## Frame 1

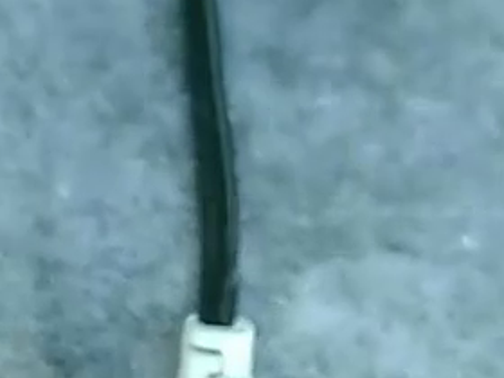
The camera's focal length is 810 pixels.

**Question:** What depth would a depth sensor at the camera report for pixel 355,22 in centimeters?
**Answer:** 9.8

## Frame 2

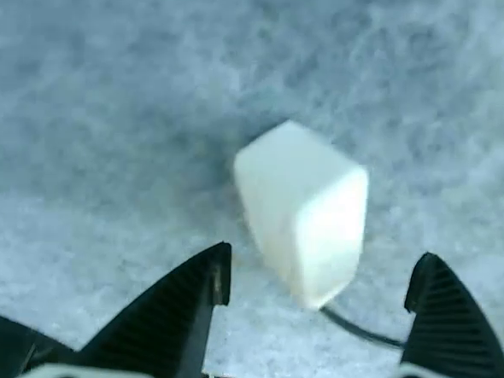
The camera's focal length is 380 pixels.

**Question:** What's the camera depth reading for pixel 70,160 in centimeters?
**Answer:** 12.9

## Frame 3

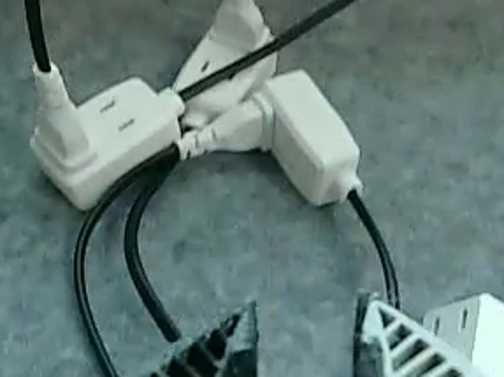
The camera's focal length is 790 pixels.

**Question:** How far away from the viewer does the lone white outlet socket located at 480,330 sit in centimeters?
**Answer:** 23.4

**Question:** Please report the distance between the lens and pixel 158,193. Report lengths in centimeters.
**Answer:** 30.4

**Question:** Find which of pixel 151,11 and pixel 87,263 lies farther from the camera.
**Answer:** pixel 151,11

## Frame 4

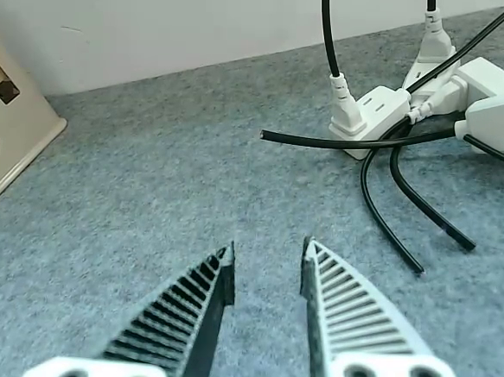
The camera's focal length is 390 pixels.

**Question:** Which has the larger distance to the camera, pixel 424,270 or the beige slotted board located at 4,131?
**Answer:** beige slotted board located at 4,131

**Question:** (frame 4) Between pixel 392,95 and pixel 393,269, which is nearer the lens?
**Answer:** pixel 393,269

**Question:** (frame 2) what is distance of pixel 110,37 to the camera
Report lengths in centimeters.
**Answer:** 9.9

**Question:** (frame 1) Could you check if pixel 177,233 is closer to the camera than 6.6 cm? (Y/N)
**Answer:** N

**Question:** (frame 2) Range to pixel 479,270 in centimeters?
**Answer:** 14.5

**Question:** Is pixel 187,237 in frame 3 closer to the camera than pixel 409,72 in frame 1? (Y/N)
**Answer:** N

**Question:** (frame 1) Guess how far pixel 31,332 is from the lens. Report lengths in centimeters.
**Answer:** 11.4

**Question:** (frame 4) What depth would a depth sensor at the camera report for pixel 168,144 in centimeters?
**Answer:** 35.3

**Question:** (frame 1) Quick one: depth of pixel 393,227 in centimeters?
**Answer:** 10.7

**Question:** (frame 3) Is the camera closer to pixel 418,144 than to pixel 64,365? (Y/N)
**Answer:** N

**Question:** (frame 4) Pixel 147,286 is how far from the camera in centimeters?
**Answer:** 23.7

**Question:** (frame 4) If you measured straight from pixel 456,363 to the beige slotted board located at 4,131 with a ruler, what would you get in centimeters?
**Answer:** 41.7

